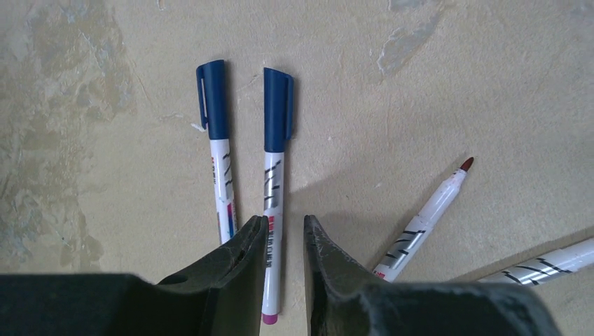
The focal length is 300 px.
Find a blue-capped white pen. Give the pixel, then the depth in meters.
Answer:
(275, 176), 0.158 meters

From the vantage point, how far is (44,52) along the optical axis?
0.200 metres

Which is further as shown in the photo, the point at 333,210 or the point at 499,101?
the point at 333,210

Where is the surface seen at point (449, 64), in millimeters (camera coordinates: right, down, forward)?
(65, -47, 132)

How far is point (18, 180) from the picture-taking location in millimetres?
229

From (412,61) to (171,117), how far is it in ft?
0.446

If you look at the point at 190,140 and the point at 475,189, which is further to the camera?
the point at 190,140

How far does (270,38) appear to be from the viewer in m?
0.154

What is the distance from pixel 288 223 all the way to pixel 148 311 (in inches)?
5.13

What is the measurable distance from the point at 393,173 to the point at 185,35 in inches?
5.33

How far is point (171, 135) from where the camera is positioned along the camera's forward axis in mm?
181

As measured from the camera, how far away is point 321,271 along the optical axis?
0.258 feet

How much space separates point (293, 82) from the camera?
0.150 meters

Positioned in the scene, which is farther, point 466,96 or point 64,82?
point 64,82

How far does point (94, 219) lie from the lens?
0.212 m

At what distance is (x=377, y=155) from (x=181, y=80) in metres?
0.118

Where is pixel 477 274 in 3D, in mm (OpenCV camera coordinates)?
(84, 49, 143)

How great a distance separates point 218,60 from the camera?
158mm
